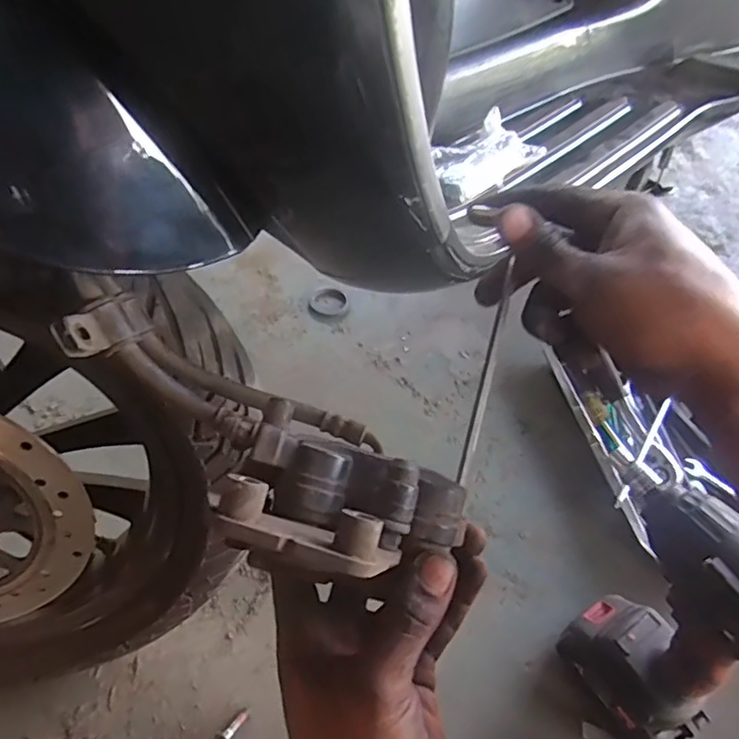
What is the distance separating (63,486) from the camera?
1.241ft

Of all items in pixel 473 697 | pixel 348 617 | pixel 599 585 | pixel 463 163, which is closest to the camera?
pixel 348 617

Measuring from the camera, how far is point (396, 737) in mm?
228

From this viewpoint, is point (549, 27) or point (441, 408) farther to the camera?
point (441, 408)

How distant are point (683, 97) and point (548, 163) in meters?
0.273

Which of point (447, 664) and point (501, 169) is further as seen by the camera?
point (447, 664)

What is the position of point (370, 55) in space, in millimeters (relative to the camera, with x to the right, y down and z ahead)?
(0, -111, 205)

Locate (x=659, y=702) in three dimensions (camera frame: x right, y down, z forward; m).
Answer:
(0.242, 0.278, 0.484)

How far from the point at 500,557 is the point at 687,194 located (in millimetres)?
931

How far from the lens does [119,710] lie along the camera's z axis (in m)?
0.515

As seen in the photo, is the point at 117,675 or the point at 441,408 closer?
the point at 117,675

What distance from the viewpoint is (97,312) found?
0.270 m

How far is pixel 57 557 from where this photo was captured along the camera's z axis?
1.343ft

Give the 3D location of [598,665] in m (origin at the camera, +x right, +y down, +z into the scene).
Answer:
(0.207, 0.267, 0.522)

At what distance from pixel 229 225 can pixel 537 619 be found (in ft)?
1.639

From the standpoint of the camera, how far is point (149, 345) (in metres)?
0.296

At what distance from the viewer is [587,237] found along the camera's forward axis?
283 millimetres

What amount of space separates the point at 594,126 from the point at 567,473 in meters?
0.392

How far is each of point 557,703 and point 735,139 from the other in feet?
4.471

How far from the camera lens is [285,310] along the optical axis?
0.861 meters

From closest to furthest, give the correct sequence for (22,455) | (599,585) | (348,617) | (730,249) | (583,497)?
(348,617) < (22,455) < (599,585) < (583,497) < (730,249)

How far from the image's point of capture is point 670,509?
0.411 meters

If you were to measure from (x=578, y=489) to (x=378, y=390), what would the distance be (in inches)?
10.85
